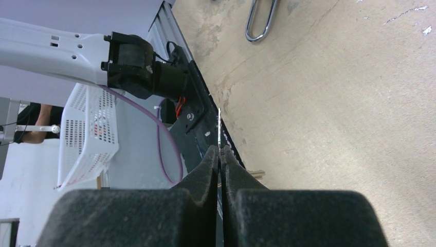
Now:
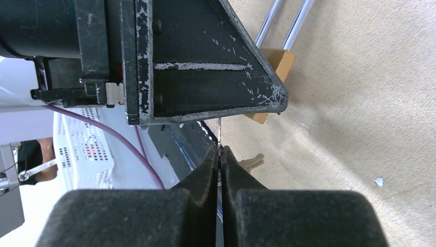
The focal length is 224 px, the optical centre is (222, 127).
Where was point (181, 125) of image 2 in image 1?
[207, 134]
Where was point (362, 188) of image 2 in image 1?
hidden
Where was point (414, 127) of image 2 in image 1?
[396, 184]
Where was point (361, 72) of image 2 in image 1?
[369, 137]
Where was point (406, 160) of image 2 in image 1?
[386, 205]
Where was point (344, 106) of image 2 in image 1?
[352, 157]
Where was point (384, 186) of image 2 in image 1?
hidden
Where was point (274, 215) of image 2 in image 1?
on the gripper
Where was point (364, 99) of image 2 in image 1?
[367, 156]
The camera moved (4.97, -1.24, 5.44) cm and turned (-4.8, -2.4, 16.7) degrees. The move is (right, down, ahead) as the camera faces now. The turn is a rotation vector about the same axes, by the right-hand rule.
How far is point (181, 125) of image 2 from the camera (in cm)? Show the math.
In image 1: (207, 134)
Lens distortion: small
With the camera's turn undone = (207, 134) rotated by (4.8, 2.4, -16.7) degrees = (216, 118)
Shift in x = 216 - 181 = 35 px
Pixels from centre = 216 - 222 = -6 px
Depth = (focal length × move right - pixels from centre × move ahead) / shift = (224 × 4.97 - (-6) × 5.44) / 35 = (1113.28 - (-32.64)) / 35 = 1145.92 / 35 = 32.7 cm
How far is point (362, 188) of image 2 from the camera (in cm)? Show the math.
In image 1: hidden, so can't triangulate
Depth by eye ≈ 14.9 cm
